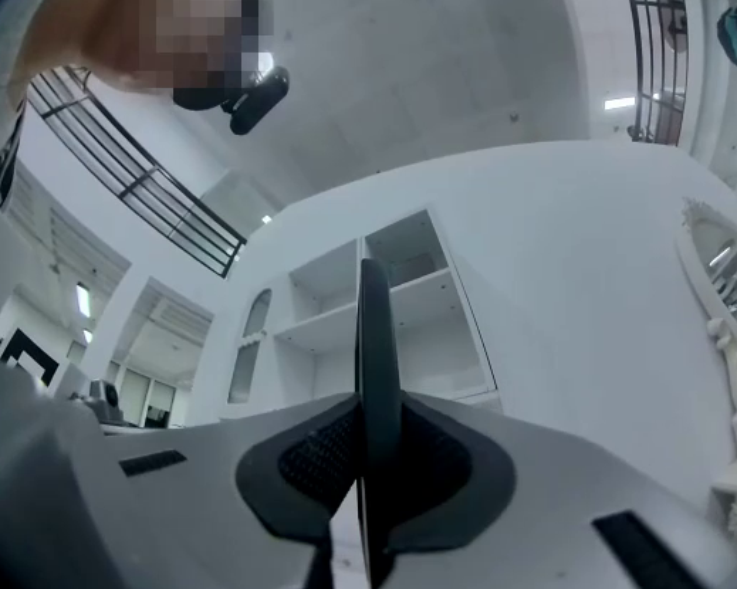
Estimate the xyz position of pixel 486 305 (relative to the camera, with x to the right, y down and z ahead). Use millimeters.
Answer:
(397, 41, 667)

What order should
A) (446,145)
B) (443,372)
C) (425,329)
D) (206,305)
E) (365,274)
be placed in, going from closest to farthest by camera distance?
(365,274) < (443,372) < (425,329) < (206,305) < (446,145)

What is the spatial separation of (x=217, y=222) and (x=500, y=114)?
4396 mm

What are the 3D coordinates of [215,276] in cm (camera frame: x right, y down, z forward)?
(-189.5, -21.1, 236.0)

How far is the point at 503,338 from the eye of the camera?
58.6 centimetres

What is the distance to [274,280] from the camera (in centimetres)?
99.9

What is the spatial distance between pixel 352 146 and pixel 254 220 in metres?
2.201

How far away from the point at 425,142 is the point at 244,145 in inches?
108.82

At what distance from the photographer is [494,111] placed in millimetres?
2164

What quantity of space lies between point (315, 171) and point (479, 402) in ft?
11.991

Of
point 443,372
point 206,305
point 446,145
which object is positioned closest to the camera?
point 443,372

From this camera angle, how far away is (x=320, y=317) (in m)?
0.701

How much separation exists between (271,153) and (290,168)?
36.7cm

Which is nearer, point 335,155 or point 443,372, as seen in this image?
point 443,372

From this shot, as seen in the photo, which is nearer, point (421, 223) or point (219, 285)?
point (421, 223)

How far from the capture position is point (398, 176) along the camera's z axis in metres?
1.475

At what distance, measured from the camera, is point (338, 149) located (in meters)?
2.844

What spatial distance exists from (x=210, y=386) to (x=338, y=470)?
192.7 cm

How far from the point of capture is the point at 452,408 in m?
0.083

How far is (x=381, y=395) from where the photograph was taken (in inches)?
3.50

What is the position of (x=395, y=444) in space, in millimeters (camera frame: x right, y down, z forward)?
(11, 63, 80)

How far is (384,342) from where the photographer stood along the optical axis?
0.332 ft

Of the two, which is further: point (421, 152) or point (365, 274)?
point (421, 152)
